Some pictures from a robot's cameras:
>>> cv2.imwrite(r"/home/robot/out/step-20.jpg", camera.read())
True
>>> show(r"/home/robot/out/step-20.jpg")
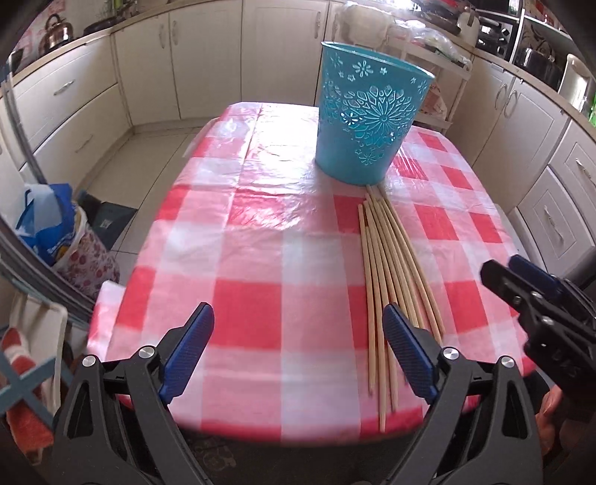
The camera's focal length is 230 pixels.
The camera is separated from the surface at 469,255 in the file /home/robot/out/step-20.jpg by 22.9cm.
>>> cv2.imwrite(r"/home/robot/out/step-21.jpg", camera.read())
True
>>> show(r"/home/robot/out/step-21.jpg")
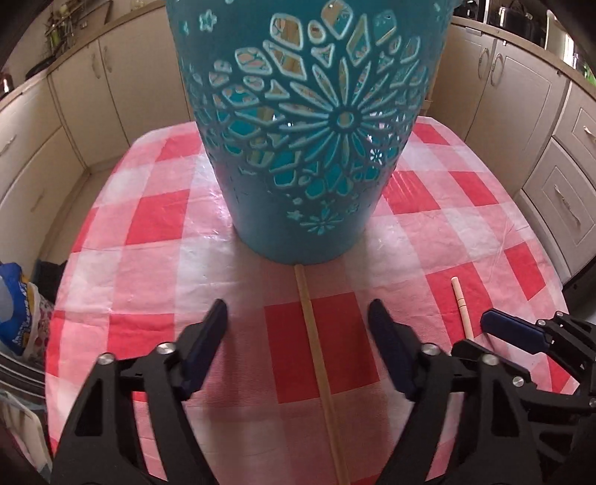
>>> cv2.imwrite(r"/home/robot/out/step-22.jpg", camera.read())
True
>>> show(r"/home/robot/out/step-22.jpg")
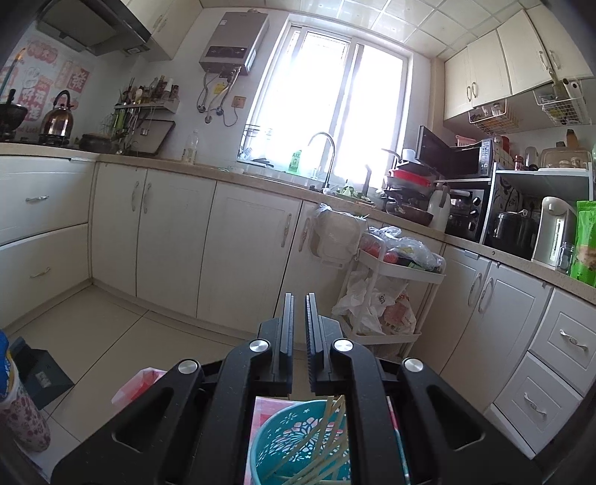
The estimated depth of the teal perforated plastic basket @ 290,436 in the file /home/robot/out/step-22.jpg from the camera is 16.8cm.
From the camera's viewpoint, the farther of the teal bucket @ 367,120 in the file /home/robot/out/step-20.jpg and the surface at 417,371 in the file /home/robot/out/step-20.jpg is the teal bucket @ 367,120 in the file /home/robot/out/step-20.jpg.
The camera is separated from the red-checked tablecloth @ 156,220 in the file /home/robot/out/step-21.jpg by 16.5cm.
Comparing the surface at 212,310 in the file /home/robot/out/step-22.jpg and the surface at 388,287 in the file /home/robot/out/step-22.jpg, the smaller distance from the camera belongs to the surface at 388,287 in the file /home/robot/out/step-22.jpg.
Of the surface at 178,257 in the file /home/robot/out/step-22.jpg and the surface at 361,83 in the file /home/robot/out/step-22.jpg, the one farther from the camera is the surface at 361,83 in the file /home/robot/out/step-22.jpg.
